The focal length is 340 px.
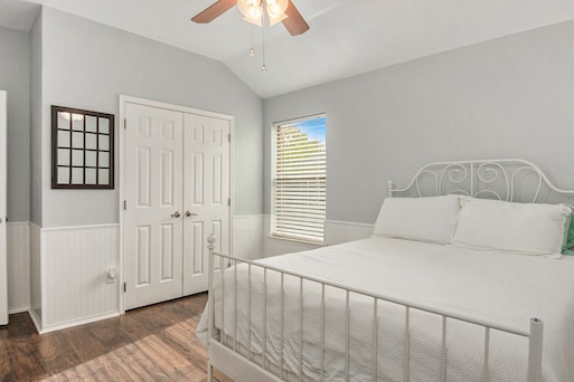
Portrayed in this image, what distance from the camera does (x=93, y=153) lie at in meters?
3.11

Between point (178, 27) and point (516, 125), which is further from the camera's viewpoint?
point (178, 27)

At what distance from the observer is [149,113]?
11.3 feet

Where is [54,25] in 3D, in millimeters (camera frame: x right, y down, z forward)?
(-1983, -1416, 2821)

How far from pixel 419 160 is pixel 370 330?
2.27m

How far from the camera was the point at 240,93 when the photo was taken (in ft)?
14.2

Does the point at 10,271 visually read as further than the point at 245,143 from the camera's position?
No

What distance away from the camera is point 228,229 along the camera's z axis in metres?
4.19

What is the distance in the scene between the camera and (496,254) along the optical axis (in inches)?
89.4

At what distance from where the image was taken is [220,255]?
1.83 m

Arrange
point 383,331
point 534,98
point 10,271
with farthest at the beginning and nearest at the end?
1. point 10,271
2. point 534,98
3. point 383,331

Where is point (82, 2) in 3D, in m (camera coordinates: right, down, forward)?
(-1.70, -1.57, 2.75)

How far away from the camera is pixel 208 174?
3.97m

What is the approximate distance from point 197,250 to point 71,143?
1.68m

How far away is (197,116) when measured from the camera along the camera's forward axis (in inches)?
151

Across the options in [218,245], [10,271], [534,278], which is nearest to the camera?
[534,278]

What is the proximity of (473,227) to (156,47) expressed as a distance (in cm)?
338

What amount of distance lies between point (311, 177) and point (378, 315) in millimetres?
2950

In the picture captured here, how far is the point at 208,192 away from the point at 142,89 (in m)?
1.31

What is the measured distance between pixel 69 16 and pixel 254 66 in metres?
1.88

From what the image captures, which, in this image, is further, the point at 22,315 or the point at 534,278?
the point at 22,315

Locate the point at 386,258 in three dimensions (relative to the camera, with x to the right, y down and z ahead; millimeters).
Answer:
(617, 418, 2149)

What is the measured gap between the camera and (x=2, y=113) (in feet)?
9.47
